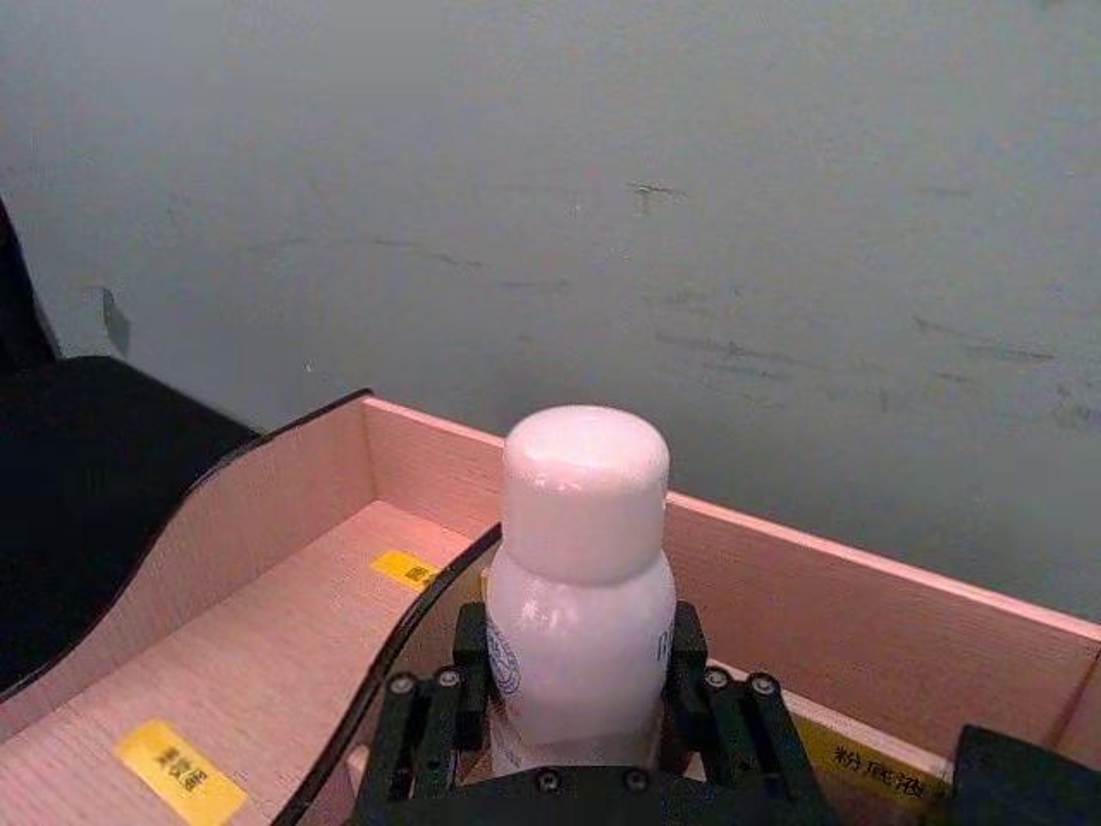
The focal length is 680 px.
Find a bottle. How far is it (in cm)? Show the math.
Pixel: (582, 597)
Edges: (489, 591), (673, 591)
Apparent span = 673 − 489 = 184 px
Real span ≈ 3.7 cm
Depth = focal length × real span / apparent span = 680 × 3.7 / 184 = 13.7 cm
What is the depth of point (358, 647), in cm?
24.3
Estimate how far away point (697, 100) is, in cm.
24.5
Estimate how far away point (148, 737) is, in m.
0.211
